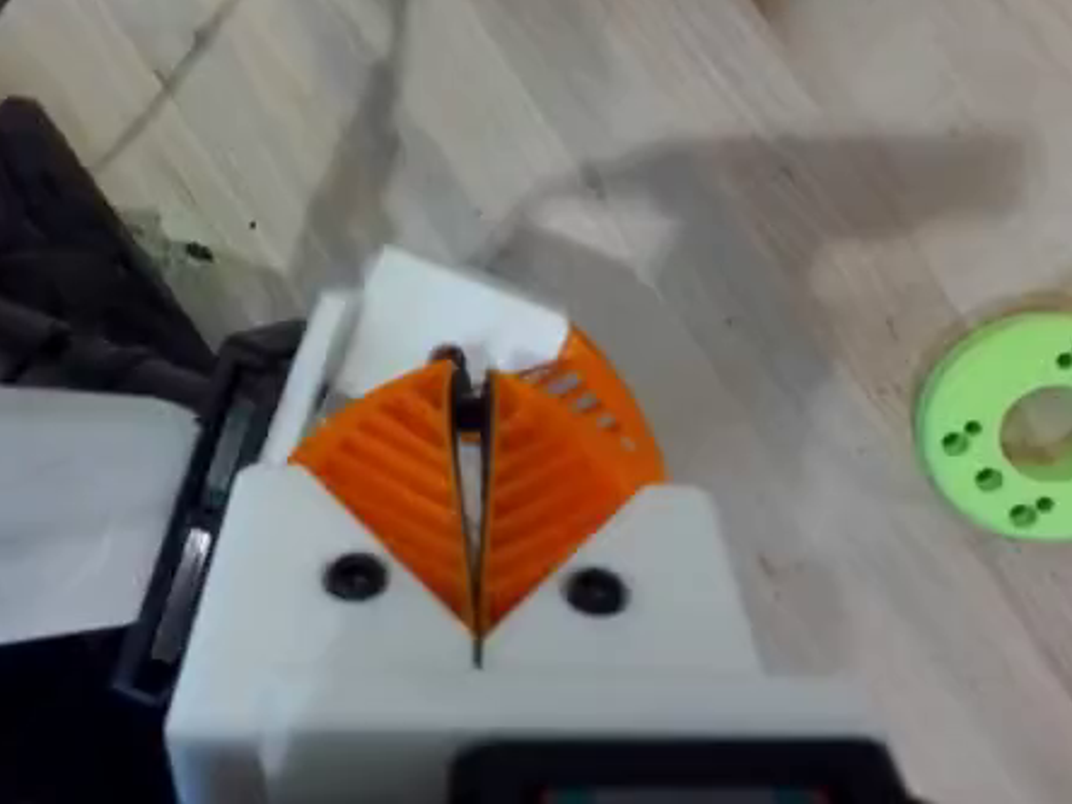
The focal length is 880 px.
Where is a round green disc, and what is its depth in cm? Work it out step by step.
Pixel: (1061, 498)
Endpoints: (1051, 315), (1051, 539)
Apparent size = 539 − 315 = 224 px
Actual size ≈ 8.8 cm
Distance from the camera = focal length × actual size / apparent size = 880 × 8.8 / 224 = 34.6 cm
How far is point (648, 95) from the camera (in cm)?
36.3
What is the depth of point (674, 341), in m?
0.380
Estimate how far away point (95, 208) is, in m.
0.424
